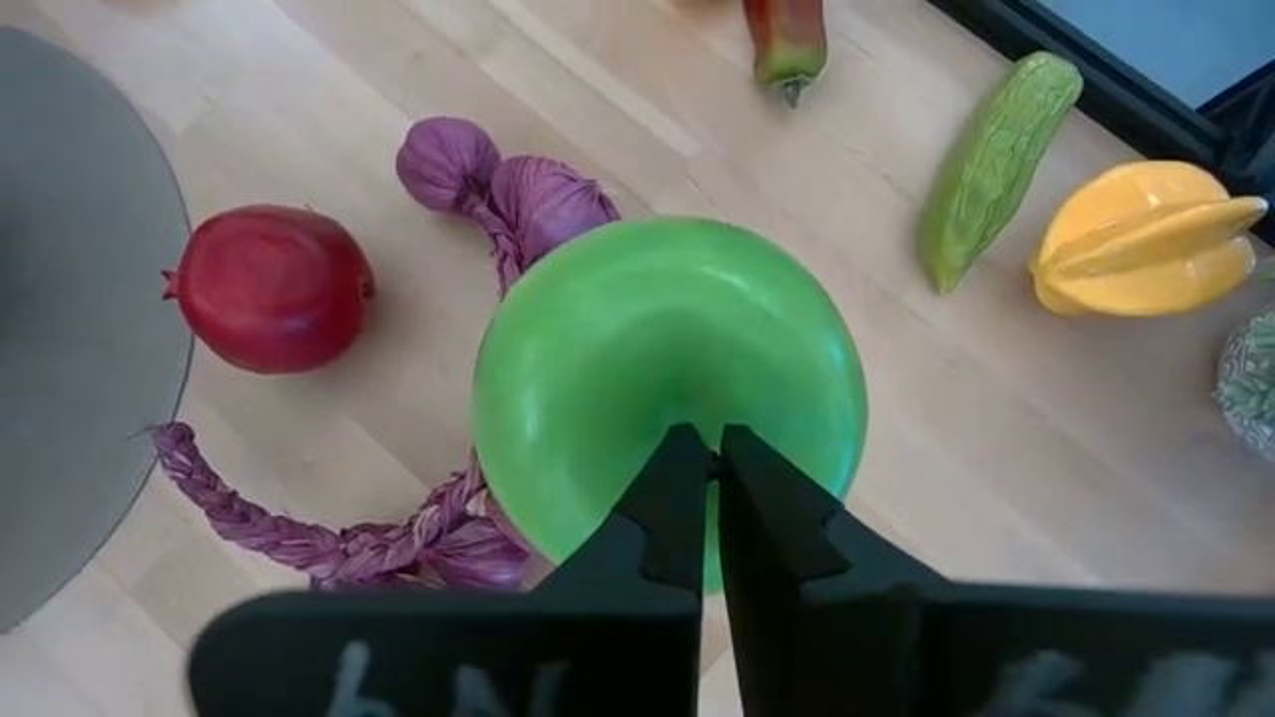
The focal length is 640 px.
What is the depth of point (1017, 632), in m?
0.033
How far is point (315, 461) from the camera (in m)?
0.329
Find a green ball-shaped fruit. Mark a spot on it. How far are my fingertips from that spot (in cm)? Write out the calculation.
Where the fingertips would meet: pixel (700, 464), depth ≈ 10.9 cm
Green ball-shaped fruit: pixel (668, 391), depth ≈ 11.2 cm
Forward = object depth - fingertip depth = 11.2 - 10.9 = 0.3 cm
Right of the fingertips ≈ -0.5 cm
Down from the fingertips ≈ -1.2 cm
Straight-line distance = √(forward² + right² + down²) = √(0.3² + (-0.5)² + (-1.2)²) = 1.3 cm
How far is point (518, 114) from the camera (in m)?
0.355
